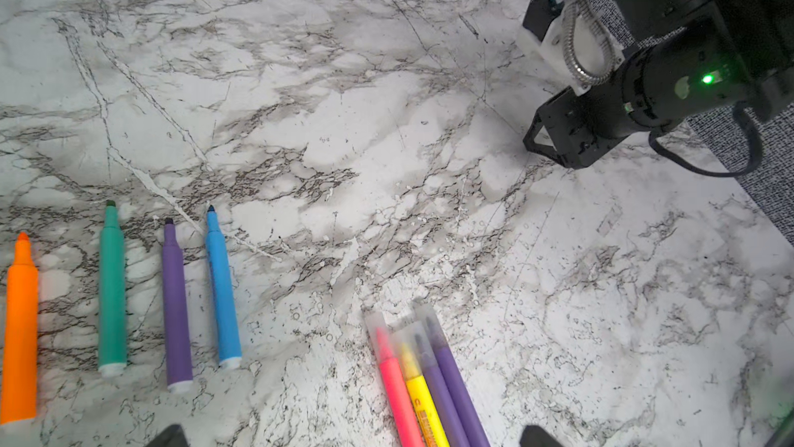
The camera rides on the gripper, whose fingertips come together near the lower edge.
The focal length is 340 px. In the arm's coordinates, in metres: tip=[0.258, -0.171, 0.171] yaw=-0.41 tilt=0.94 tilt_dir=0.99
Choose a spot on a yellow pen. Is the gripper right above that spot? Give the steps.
Yellow pen: at (408, 355)
Where the gripper would land: (297, 431)
Error right in the image ≈ 0.081 m
Error up in the image ≈ 0.048 m
Image right, in the arm's axes = (cos(yaw), sin(yaw)) = (cos(-0.41), sin(-0.41)) = (0.917, -0.399)
Image up, in the arm's axes = (-sin(yaw), cos(yaw)) = (0.399, 0.917)
Move = error right · image right + error up · image up = 0.081 · (0.917, -0.399) + 0.048 · (0.399, 0.917) = (0.093, 0.012) m
Target = tip + move = (0.258, -0.171) + (0.093, 0.012) = (0.351, -0.159) m
Distance to move = √(0.093² + 0.012²) = 0.094 m
Lined up (within 0.02 m)? 0.094 ≥ 0.02, so no
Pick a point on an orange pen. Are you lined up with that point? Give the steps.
Orange pen: at (19, 374)
Where the gripper would land: (297, 431)
Error right in the image ≈ -0.169 m
Error up in the image ≈ 0.029 m
Image right, in the arm's axes = (cos(yaw), sin(yaw)) = (cos(-0.41), sin(-0.41)) = (0.917, -0.399)
Image up, in the arm's axes = (-sin(yaw), cos(yaw)) = (0.399, 0.917)
Move = error right · image right + error up · image up = -0.169 · (0.917, -0.399) + 0.029 · (0.399, 0.917) = (-0.143, 0.094) m
Target = tip + move = (0.258, -0.171) + (-0.143, 0.094) = (0.115, -0.077) m
Distance to move = √((-0.143)² + 0.094²) = 0.171 m
Lined up (within 0.02 m)? 0.171 ≥ 0.02, so no
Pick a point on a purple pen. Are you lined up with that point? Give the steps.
Purple pen: at (175, 287)
Where the gripper would land: (297, 431)
Error right in the image ≈ -0.094 m
Error up in the image ≈ 0.087 m
Image right, in the arm's axes = (cos(yaw), sin(yaw)) = (cos(-0.41), sin(-0.41)) = (0.917, -0.399)
Image up, in the arm's axes = (-sin(yaw), cos(yaw)) = (0.399, 0.917)
Move = error right · image right + error up · image up = -0.094 · (0.917, -0.399) + 0.087 · (0.399, 0.917) = (-0.051, 0.117) m
Target = tip + move = (0.258, -0.171) + (-0.051, 0.117) = (0.207, -0.054) m
Distance to move = √((-0.051)² + 0.117²) = 0.128 m
Lined up (within 0.02 m)? 0.128 ≥ 0.02, so no
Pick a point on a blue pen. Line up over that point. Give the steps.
Blue pen: at (229, 345)
Where the gripper would land: (297, 431)
Error right in the image ≈ -0.051 m
Error up in the image ≈ 0.051 m
Image right, in the arm's axes = (cos(yaw), sin(yaw)) = (cos(-0.41), sin(-0.41)) = (0.917, -0.399)
Image up, in the arm's axes = (-sin(yaw), cos(yaw)) = (0.399, 0.917)
Move = error right · image right + error up · image up = -0.051 · (0.917, -0.399) + 0.051 · (0.399, 0.917) = (-0.026, 0.067) m
Target = tip + move = (0.258, -0.171) + (-0.026, 0.067) = (0.232, -0.104) m
Distance to move = √((-0.026)² + 0.067²) = 0.072 m
Lined up before the move (within 0.02 m)? 0.072 ≥ 0.02, so no
